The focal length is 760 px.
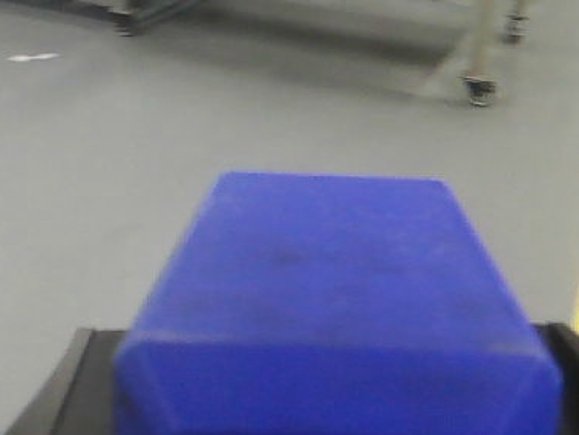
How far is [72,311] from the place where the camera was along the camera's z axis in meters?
1.660

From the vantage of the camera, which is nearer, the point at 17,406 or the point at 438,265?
the point at 438,265

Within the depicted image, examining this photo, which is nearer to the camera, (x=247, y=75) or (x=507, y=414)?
(x=507, y=414)

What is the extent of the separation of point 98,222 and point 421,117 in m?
1.066

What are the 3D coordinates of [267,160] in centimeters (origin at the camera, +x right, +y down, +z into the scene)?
(-6.5, -17.1, 223.0)

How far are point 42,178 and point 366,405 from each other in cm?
214.6

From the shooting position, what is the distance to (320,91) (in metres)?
2.526

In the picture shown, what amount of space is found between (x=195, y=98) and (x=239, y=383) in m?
2.465

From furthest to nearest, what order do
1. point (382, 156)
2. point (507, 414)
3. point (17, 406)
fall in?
1. point (382, 156)
2. point (17, 406)
3. point (507, 414)

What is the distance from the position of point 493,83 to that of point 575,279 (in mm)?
972

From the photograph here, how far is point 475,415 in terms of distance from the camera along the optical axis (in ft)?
0.236

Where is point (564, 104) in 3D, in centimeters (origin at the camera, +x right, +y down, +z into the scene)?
(91.4, -37.5, 246.3)

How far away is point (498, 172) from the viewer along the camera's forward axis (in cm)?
212.2

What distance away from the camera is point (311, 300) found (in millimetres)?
87

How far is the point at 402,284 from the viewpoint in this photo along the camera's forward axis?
92 millimetres

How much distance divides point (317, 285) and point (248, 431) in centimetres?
2.3

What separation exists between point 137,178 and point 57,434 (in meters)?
2.074

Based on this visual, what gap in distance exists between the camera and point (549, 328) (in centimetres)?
11.6

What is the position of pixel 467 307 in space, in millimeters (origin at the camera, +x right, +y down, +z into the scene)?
(20, 10, 87)

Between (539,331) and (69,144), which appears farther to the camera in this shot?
(69,144)

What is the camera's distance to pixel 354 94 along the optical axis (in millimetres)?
2519

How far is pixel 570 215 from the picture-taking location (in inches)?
76.11

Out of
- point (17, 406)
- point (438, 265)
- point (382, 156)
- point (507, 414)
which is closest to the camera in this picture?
point (507, 414)
